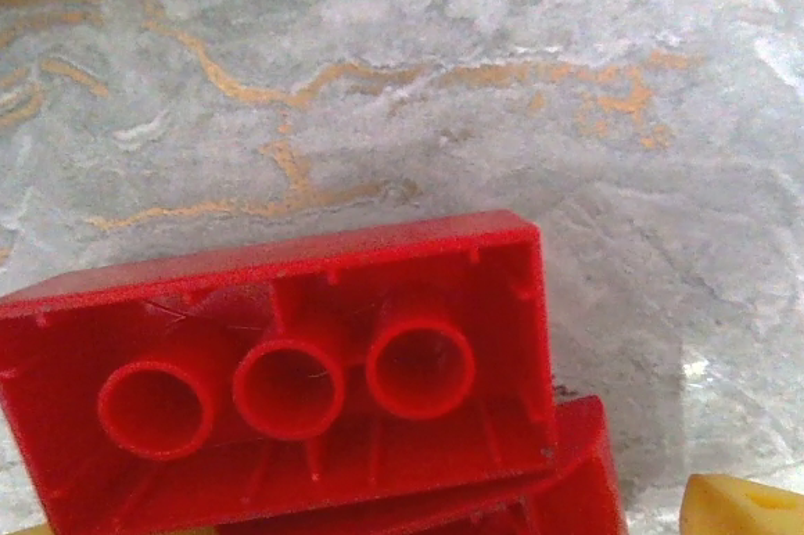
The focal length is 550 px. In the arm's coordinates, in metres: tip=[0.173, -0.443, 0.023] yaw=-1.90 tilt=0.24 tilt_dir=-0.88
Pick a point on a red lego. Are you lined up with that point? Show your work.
Red lego: pixel (211, 388)
Where the gripper would land: (455, 507)
Error right in the image ≈ -0.032 m
Error up in the image ≈ 0.030 m
Image right, in the arm's axes = (cos(yaw), sin(yaw)) = (cos(-1.90), sin(-1.90)) = (-0.323, -0.946)
Image up, in the arm's axes = (-sin(yaw), cos(yaw)) = (0.946, -0.323)
Move = error right × image right + error up × image up = -0.032 × (-0.323, -0.946) + 0.030 × (0.946, -0.323) = (0.039, 0.021) m
Goal = tip + move = (0.173, -0.443) + (0.039, 0.021) = (0.212, -0.422) m
Length of the move = √(0.039² + 0.021²) = 0.044 m
Lined up (within 0.02 m)? 0.044 ≥ 0.02, so no
